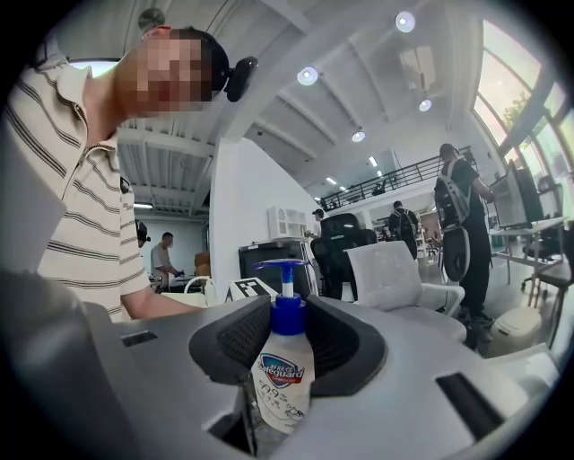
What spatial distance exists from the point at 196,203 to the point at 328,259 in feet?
10.905

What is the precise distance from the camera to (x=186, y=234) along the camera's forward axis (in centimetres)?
354.5

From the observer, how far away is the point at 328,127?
4.906 metres

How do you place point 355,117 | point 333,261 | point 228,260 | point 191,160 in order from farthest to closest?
point 355,117
point 191,160
point 228,260
point 333,261

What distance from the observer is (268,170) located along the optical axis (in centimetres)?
307.0

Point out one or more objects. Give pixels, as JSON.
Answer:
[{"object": "soap dispenser", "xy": [285, 378]}]

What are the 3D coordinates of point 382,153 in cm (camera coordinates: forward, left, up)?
(498.4, -435.9, 350.3)

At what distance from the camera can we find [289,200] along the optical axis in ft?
10.917

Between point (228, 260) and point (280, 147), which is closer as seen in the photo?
point (228, 260)

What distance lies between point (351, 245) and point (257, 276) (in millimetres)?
827

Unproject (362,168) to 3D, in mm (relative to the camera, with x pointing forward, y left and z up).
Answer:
(5657, -3588, 2911)

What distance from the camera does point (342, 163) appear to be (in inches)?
224.04

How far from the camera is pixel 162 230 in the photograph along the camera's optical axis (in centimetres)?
308.3

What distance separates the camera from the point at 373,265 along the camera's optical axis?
74.4 cm

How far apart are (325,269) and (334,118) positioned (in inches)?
241.06

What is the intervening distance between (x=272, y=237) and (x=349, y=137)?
588.4cm

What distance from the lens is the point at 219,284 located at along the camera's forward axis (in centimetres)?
109.3

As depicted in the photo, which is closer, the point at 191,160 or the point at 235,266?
the point at 235,266
